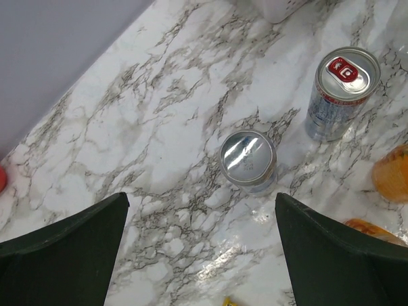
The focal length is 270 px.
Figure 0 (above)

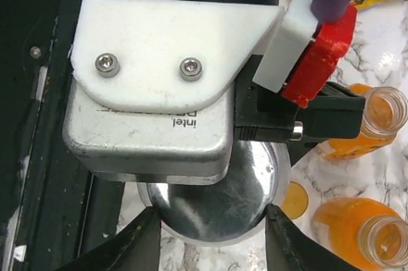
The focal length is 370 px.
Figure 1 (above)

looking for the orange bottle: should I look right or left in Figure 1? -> right
